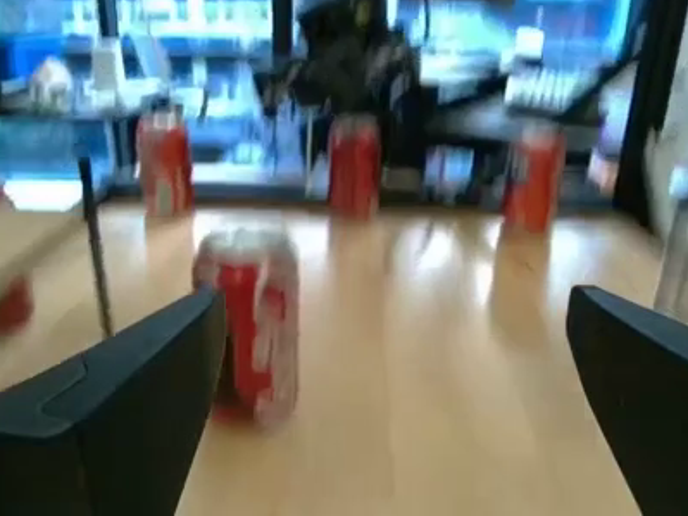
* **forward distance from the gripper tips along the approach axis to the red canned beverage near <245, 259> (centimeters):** 19.3
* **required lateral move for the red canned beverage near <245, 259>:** left
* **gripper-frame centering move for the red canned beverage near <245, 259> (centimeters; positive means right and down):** (-6.5, 7.9)
